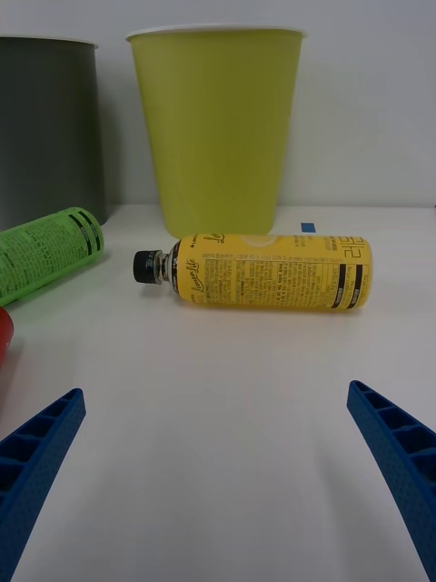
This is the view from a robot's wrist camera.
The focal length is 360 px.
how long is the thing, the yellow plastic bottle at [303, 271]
Approximately 0.204 meters

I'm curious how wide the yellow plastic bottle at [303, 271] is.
Approximately 0.061 meters

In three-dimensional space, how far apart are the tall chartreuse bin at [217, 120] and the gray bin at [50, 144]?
Approximately 0.210 meters

